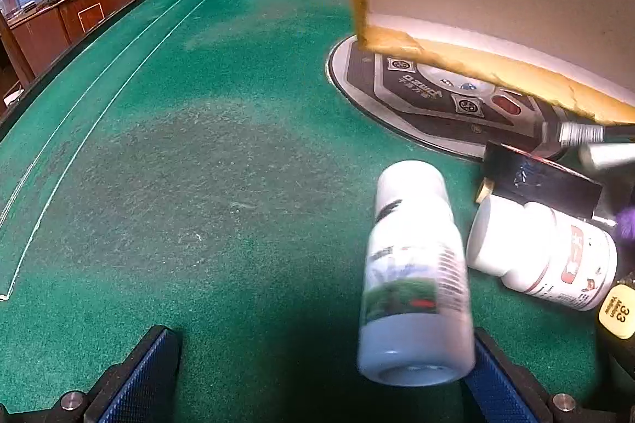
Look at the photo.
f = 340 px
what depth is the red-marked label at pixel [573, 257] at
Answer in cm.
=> 9.6 cm.
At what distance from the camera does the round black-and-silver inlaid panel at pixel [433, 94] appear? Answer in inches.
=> 7.9 in.
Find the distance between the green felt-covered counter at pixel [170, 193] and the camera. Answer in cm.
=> 15.1 cm.
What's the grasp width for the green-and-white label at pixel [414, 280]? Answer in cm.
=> 2.9 cm.
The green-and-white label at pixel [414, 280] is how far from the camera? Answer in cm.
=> 9.1 cm.
